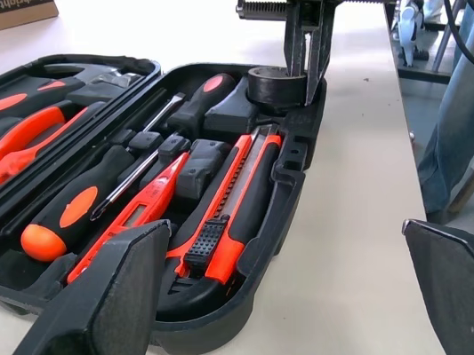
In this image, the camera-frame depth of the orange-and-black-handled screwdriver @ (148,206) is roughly 0.187 metres.
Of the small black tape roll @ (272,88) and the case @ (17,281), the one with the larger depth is the small black tape roll.
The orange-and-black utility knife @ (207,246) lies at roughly 0.162 metres from the camera.
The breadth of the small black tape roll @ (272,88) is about 0.041 metres.
